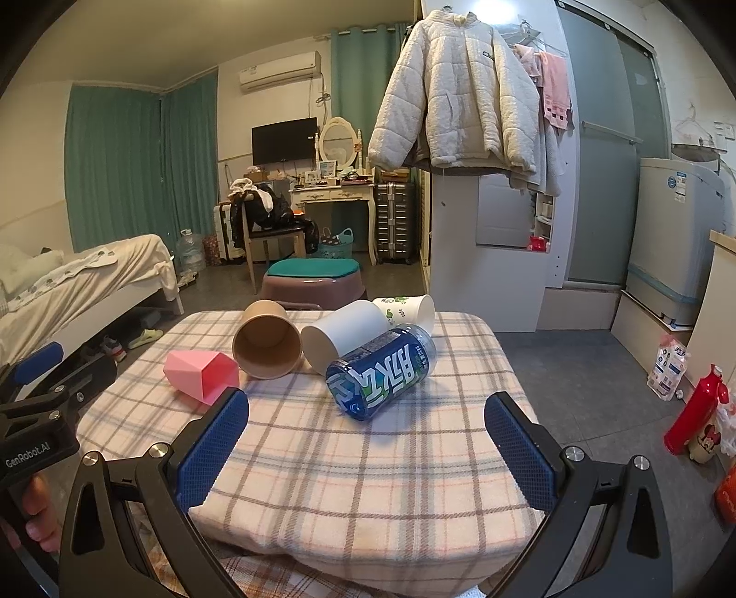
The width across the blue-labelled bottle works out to 6 centimetres.
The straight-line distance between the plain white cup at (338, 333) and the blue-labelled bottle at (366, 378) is 9 centimetres.
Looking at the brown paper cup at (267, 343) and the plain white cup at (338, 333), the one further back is the brown paper cup.
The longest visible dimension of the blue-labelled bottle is 12 centimetres.
